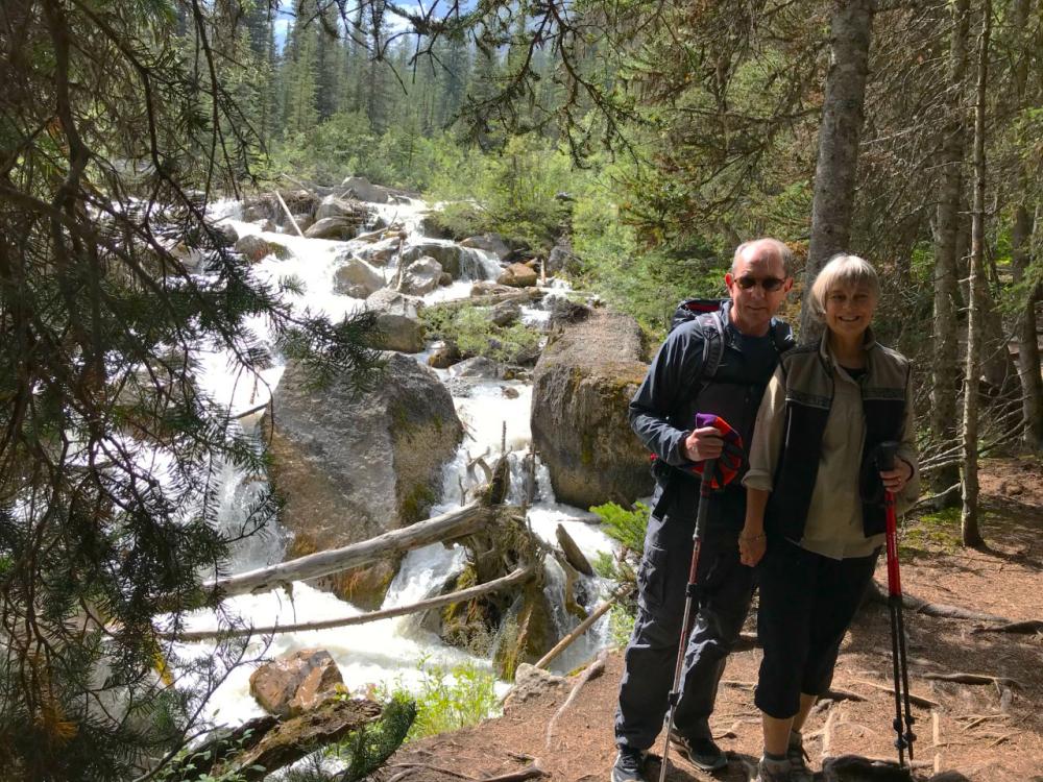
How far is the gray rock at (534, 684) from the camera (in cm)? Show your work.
Edges: (502, 707), (565, 677)
Actual size ≈ 41.0 cm
Size in the image = sqrt((565 - 502)^2 + (707 - 677)^2) = 70 px
Focal length ≈ 790 px
Distance = focal length * actual size / size in the image = 790 * 41.0 / 70 = 462.7 cm
